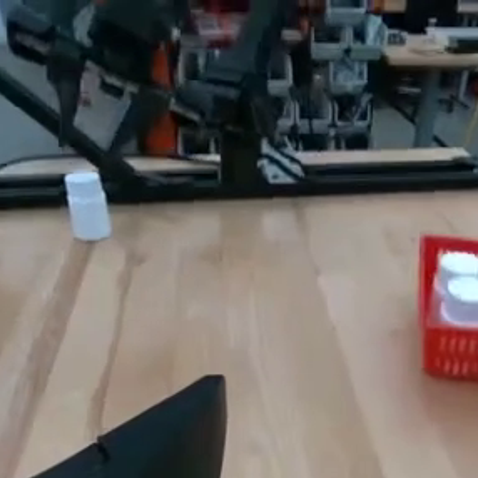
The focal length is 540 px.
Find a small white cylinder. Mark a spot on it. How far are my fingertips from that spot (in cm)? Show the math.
Where the fingertips would meet: at (355, 396), depth ≈ 10.9 cm
Small white cylinder: at (87, 199), depth ≈ 58.7 cm
Ahead = object depth - fingertip depth = 58.7 - 10.9 = 47.8 cm
Right of the fingertips ≈ -24.6 cm
Down from the fingertips ≈ -13.3 cm
Distance = √(ahead² + right² + down²) = √(47.8² + (-24.6)² + (-13.3)²) = 55.4 cm
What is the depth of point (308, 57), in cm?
211.2
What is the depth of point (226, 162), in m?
0.699
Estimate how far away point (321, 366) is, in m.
0.439
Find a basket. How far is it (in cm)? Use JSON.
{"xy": [470, 353], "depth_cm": 40.9}
